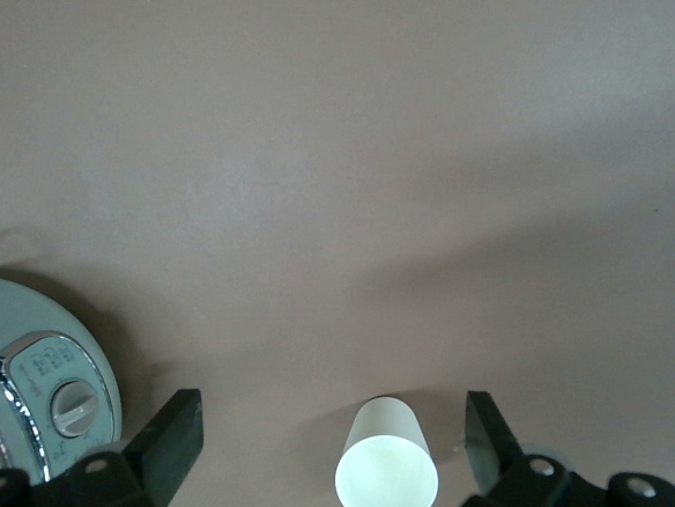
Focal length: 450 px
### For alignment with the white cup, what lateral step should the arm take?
28 mm to the right.

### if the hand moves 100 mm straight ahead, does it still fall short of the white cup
Yes.

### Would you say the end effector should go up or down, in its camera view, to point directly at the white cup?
Down.

